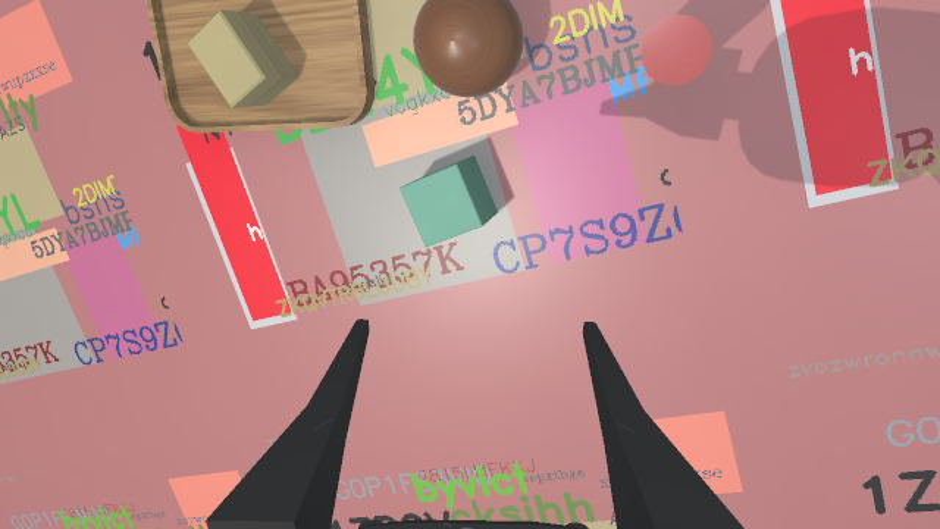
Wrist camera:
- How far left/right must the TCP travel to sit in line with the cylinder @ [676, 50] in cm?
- 7.3 centimetres to the right
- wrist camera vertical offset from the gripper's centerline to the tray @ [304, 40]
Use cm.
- 4.1 centimetres up
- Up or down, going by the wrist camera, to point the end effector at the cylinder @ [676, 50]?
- up
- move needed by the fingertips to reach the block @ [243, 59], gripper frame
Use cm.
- 12.1 centimetres to the left / 3.8 centimetres up / 17.5 centimetres forward
